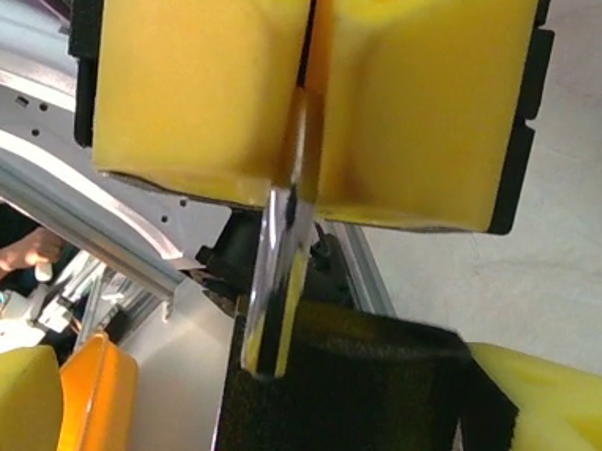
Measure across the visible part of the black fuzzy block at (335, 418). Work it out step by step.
Actual size ≈ 3.2 cm
Endpoints: (222, 398), (452, 439)
Apparent size = √((452 - 222)² + (439 - 398)²) = 234 px
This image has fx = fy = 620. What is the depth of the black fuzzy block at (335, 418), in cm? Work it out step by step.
Depth = focal length · actual size / apparent size = 620 · 3.2 / 234 = 8.5 cm
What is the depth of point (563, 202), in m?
0.417
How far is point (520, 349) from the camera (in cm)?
37.5
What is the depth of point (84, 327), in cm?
111.4
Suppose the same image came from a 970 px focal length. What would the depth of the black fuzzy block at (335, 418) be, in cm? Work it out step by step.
Depth = focal length · actual size / apparent size = 970 · 3.2 / 234 = 13.3 cm
